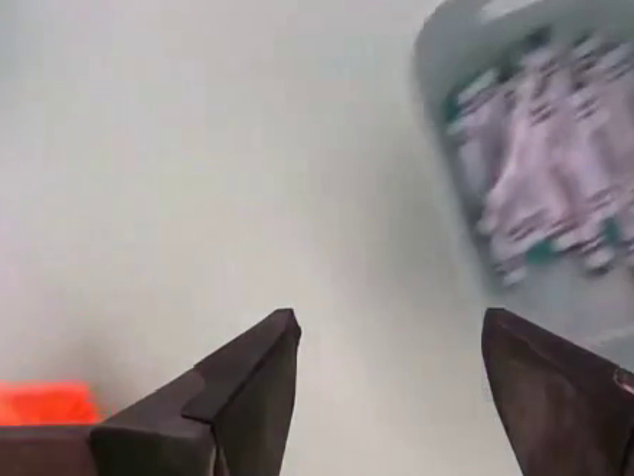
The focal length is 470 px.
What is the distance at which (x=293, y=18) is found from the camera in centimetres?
23.5

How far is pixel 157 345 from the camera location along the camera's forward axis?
0.839 ft

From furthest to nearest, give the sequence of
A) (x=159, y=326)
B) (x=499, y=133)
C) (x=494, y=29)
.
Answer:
(x=159, y=326)
(x=499, y=133)
(x=494, y=29)

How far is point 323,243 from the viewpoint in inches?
9.04

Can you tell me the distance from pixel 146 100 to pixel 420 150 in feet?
0.49

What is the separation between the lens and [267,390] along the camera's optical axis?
8.0 cm

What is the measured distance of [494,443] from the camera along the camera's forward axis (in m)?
0.21

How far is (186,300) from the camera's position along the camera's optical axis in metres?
0.25

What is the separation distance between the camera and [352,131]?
22.6cm

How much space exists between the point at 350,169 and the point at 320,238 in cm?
3.7

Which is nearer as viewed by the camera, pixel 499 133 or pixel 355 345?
pixel 499 133

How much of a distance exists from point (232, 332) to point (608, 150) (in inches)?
7.60

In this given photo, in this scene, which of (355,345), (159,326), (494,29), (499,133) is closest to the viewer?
(494,29)

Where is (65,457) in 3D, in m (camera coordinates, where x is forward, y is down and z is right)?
(0.037, 0.017, -0.019)

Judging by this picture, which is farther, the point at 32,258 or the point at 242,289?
the point at 32,258

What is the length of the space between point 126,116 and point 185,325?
4.64 inches

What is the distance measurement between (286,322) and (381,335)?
5.21 inches

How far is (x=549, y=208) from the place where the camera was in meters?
0.19

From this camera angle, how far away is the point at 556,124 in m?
0.19

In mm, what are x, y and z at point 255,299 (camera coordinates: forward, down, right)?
(240, 31, -31)

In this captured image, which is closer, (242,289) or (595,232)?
(595,232)

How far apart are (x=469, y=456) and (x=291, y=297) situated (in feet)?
0.37

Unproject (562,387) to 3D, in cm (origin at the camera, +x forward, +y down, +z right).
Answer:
(7.0, 2.3, 3.9)
